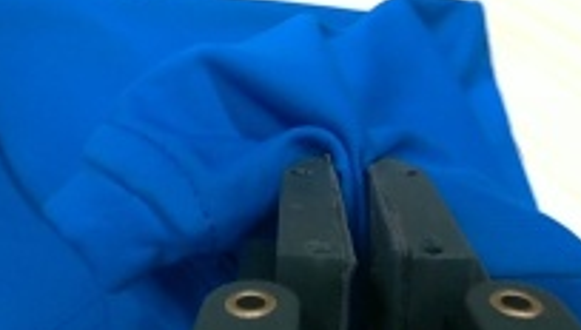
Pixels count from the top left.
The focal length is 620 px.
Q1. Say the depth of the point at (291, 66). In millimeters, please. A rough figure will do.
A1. 148

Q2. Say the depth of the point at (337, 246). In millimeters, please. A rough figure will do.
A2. 83

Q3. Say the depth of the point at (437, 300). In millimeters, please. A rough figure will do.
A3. 78

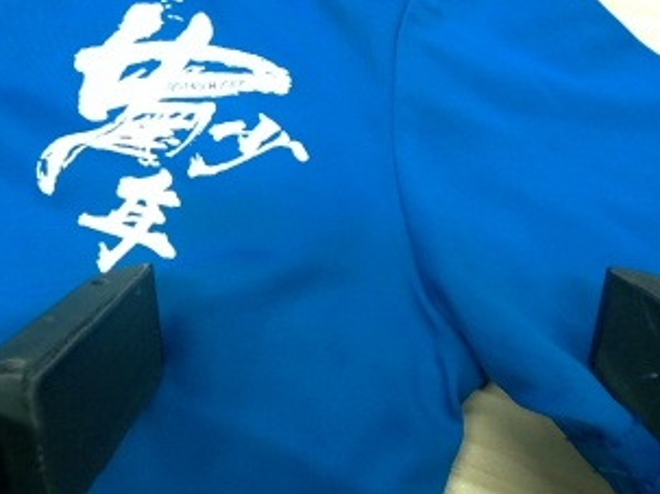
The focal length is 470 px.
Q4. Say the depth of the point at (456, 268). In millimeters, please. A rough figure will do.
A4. 111

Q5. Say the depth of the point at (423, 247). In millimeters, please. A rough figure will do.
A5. 116

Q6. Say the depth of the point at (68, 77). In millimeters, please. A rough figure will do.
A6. 141

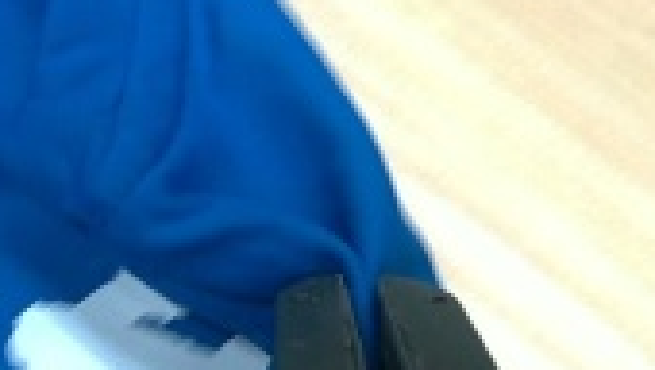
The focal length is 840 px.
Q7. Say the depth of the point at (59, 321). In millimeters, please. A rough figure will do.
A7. 108

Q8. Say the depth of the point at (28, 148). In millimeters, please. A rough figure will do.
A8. 124

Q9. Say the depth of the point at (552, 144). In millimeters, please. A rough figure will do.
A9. 165

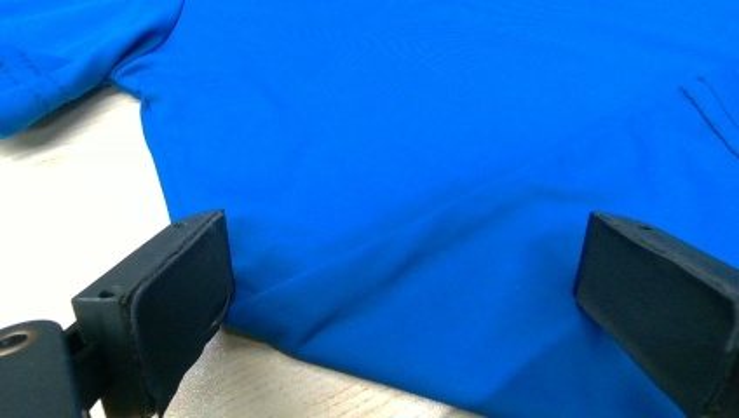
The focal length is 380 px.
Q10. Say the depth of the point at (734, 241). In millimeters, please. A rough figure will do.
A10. 101

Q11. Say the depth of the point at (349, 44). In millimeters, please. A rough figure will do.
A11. 139

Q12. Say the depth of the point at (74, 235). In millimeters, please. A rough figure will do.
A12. 106

